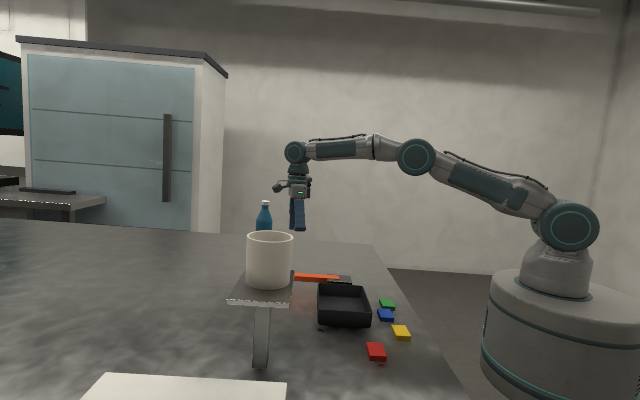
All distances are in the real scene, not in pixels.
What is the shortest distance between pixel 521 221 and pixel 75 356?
457.2 centimetres

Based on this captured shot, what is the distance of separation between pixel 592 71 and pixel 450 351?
3.723m

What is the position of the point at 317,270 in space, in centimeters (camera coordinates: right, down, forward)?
(-0.9, 26.6, 127.3)

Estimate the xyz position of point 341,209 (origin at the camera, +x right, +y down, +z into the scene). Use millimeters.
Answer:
(260, 115, 4082)

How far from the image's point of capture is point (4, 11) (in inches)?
131.03

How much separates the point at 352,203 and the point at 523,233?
215.9cm

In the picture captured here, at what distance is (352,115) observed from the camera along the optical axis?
12.899ft

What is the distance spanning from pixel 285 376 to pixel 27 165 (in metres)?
3.157

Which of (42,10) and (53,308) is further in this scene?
(42,10)

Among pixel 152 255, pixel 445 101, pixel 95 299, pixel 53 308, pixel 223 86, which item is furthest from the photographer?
pixel 445 101

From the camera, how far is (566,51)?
3883 millimetres

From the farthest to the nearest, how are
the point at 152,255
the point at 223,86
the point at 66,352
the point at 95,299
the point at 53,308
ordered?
the point at 223,86 > the point at 152,255 > the point at 95,299 > the point at 53,308 > the point at 66,352

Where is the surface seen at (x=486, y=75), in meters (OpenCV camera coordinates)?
(1.927, -1.441, 3.901)

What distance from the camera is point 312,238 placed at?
13.529ft

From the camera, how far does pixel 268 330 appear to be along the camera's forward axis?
0.666 m

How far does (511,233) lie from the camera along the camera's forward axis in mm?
4167

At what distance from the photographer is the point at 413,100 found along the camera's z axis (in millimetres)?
3923

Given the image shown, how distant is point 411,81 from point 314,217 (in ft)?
6.395

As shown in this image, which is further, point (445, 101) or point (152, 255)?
point (445, 101)

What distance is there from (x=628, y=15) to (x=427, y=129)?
2.552 meters

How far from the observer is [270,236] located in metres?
0.696

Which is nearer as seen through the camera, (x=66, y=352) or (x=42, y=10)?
(x=66, y=352)

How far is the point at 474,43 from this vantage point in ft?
12.631
